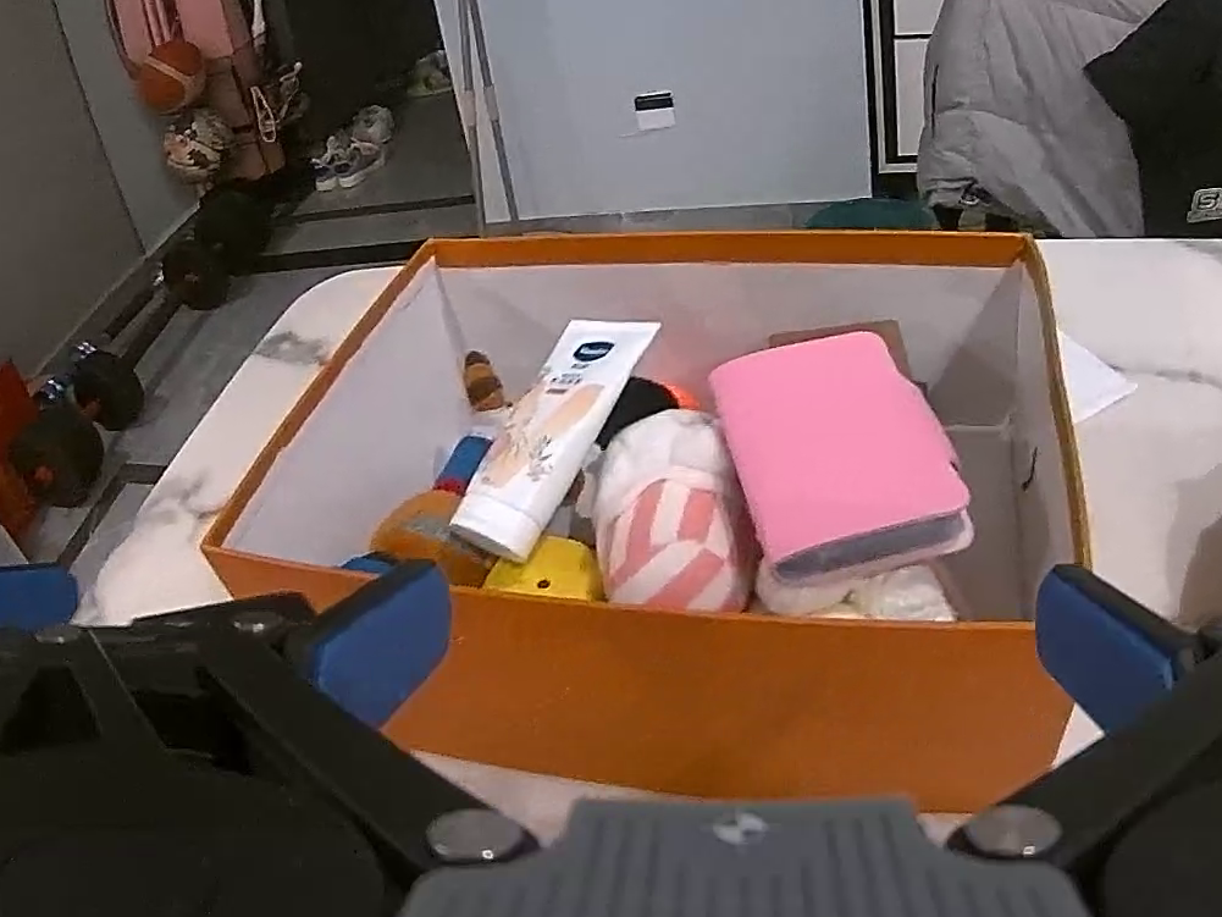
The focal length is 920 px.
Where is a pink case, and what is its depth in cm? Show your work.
Pixel: (839, 452)
Endpoints: (742, 486), (940, 425)
Size in the image = √((940 - 742)² + (486 - 425)²) = 207 px
Real size ≈ 8.0 cm
Distance from the camera = focal length × real size / size in the image = 920 × 8.0 / 207 = 35.6 cm
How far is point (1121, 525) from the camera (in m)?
0.412
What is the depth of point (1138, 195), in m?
0.893
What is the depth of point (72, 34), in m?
2.009
